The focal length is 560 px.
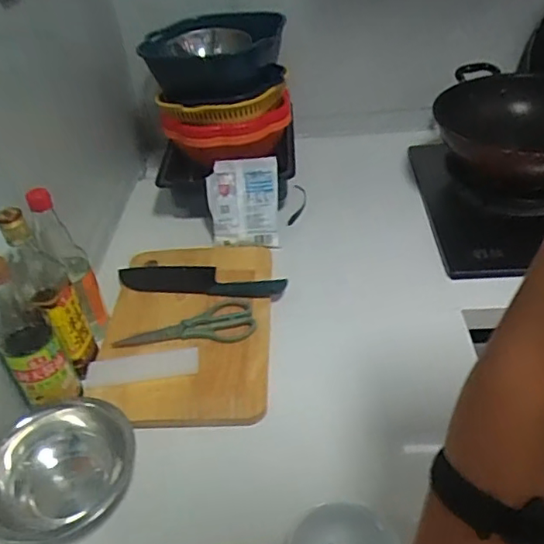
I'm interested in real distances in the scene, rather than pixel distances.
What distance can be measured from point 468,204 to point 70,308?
0.701 metres

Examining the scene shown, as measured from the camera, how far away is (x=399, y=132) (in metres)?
1.337

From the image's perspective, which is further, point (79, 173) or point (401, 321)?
point (79, 173)

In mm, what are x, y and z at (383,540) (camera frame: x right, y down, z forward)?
(107, 260, 545)

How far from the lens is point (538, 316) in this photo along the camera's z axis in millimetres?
321

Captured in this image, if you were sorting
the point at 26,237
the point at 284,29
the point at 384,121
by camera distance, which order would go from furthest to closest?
1. the point at 384,121
2. the point at 284,29
3. the point at 26,237

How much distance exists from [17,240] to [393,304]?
1.752 feet

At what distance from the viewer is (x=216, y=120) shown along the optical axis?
3.379ft

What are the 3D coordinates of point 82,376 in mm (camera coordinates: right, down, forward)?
(-258, 142, 769)

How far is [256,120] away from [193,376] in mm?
520

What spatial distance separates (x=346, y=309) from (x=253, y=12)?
0.710 m

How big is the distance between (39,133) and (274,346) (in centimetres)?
55.0

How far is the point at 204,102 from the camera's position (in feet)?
3.310

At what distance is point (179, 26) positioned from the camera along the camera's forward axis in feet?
3.788

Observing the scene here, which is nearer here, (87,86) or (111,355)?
(111,355)

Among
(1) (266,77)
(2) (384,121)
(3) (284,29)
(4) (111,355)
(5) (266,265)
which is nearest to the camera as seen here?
(4) (111,355)

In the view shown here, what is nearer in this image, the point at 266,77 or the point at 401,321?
the point at 401,321

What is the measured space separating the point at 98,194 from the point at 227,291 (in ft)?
1.325

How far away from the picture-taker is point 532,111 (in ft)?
3.616

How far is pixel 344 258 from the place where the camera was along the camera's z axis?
966 mm

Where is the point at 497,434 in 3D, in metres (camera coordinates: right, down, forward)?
(0.134, 0.097, 0.335)

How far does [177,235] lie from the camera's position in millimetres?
1150

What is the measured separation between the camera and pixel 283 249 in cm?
97.8
